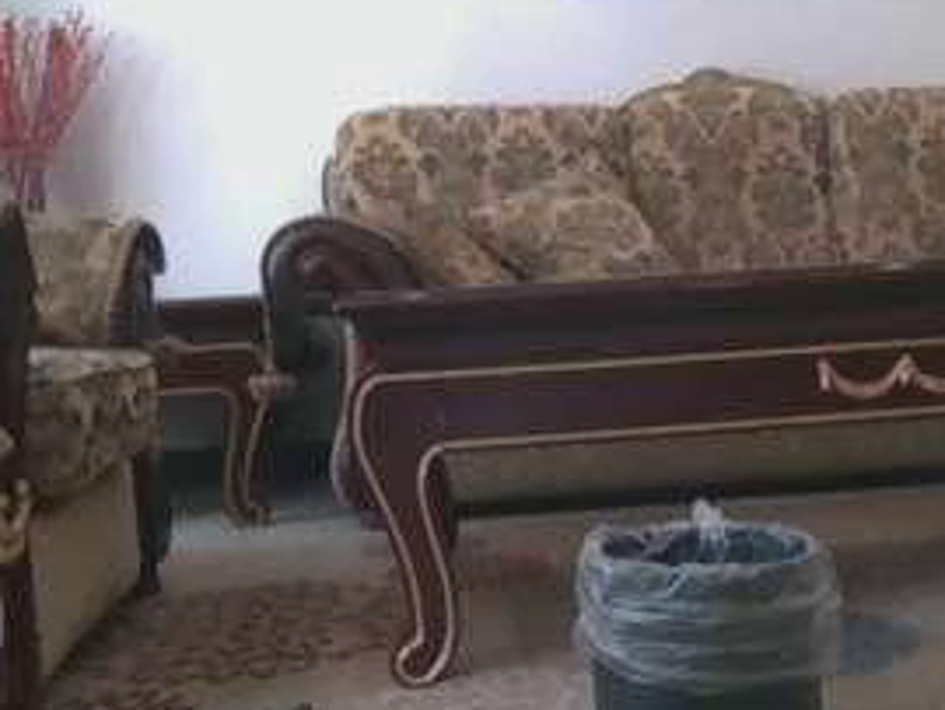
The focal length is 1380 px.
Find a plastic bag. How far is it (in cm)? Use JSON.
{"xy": [708, 603], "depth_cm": 119.0}
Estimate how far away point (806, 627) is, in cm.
122.1
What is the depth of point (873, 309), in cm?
178.7
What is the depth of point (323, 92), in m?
3.72
